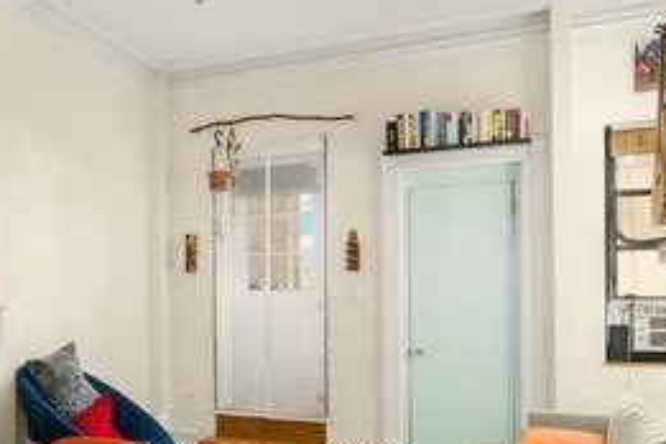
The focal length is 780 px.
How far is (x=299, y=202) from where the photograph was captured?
20.1 feet

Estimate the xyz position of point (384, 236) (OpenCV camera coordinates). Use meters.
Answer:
(0.33, 0.12, 5.85)

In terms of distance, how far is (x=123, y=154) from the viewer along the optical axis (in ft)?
19.2

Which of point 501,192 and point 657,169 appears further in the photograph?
point 501,192

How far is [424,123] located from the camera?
19.1 feet

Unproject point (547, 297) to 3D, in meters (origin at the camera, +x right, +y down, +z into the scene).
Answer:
(1.38, 0.53, 5.55)

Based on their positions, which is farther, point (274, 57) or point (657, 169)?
point (274, 57)

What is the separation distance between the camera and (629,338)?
210 inches

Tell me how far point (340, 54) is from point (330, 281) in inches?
66.9

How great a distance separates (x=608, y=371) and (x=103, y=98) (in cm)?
390

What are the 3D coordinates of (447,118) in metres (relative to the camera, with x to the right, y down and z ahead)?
(0.74, -0.69, 5.79)

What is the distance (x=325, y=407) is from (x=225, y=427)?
0.78 metres

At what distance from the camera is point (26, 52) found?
4.71 m

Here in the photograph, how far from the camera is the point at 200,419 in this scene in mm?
6078

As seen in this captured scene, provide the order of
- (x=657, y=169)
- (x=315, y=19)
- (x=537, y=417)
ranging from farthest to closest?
(x=315, y=19)
(x=537, y=417)
(x=657, y=169)

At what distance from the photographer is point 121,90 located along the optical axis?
590cm

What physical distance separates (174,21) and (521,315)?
3.10 metres

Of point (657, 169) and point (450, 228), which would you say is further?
point (450, 228)

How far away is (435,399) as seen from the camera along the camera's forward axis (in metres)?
5.72

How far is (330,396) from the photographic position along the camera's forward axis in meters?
5.87

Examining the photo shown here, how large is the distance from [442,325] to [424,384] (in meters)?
0.44

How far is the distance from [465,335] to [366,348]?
696 millimetres

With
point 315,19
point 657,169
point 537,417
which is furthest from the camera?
point 315,19
